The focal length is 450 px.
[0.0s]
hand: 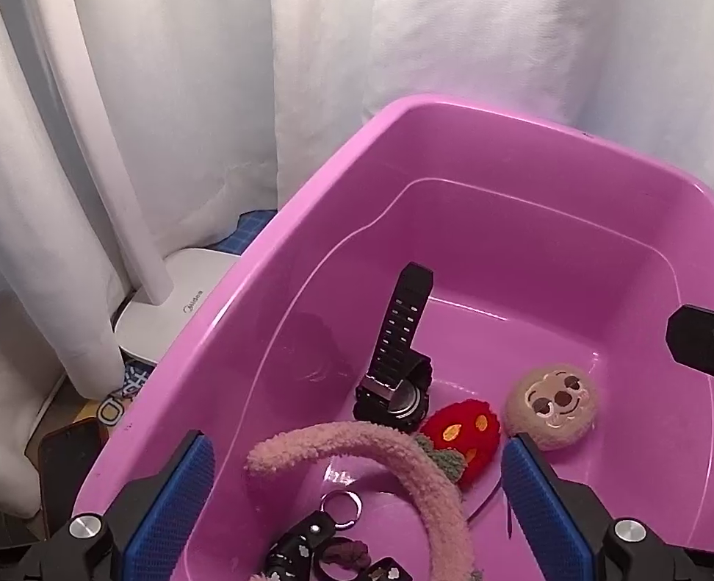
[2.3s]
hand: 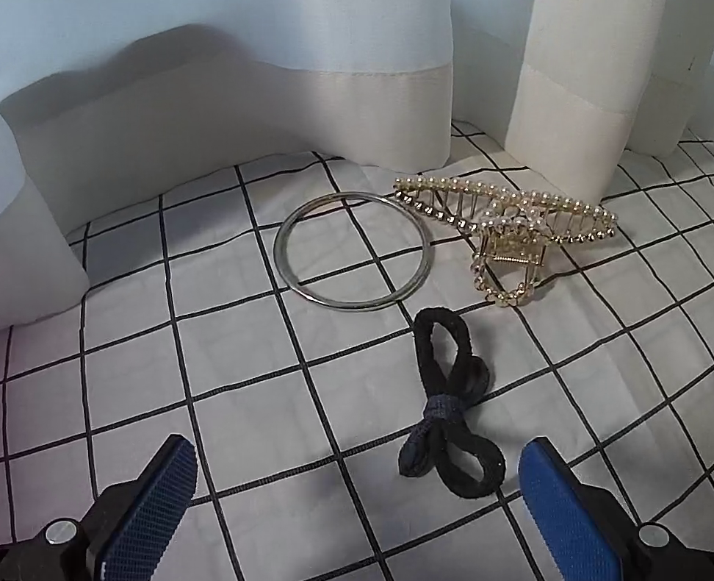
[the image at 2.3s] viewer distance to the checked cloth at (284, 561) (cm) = 12.9
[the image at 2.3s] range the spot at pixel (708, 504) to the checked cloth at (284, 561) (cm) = 17.4
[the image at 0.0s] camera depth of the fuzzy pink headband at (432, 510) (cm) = 26.6
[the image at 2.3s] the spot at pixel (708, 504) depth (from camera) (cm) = 13.1
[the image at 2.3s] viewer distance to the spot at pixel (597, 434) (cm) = 15.4
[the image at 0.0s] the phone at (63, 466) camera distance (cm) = 30.3
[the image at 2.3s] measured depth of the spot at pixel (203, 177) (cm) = 24.3
